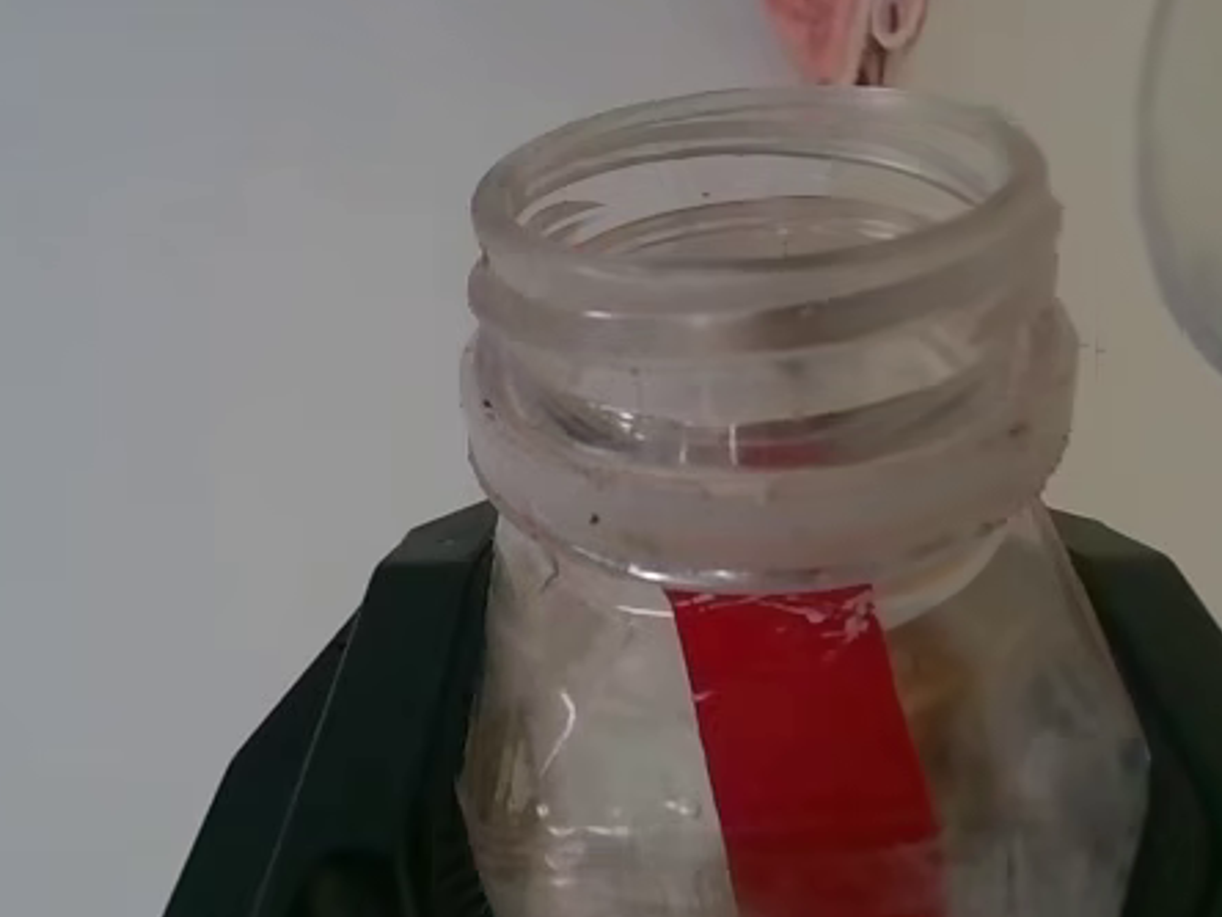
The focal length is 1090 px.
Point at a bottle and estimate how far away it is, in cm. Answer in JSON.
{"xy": [744, 868], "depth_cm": 6.2}
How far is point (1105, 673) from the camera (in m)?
0.068
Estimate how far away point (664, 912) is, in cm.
6.4
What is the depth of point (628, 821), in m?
0.063
